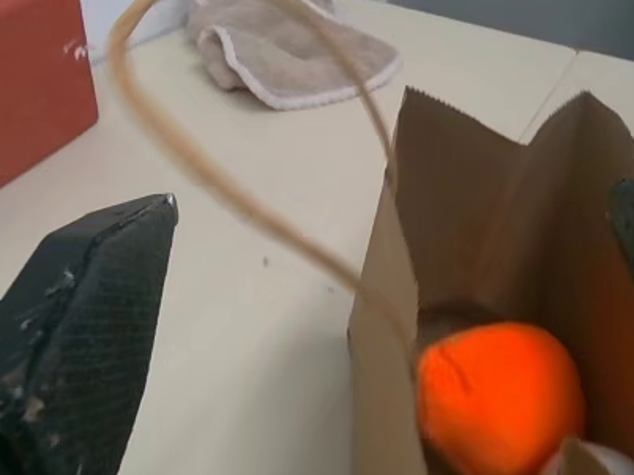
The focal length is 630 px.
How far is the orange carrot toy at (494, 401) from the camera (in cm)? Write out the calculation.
True span: about 6.7 cm
Edge pixels: (441, 453), (556, 341)
Apparent span = sqrt((556 - 441)^2 + (453 - 341)^2) = 161 px
Distance from the camera = focal length * true span / apparent span = 630 * 6.7 / 161 = 26.2 cm
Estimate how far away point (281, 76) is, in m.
0.58
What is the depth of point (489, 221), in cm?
28.2
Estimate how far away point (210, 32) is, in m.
0.59
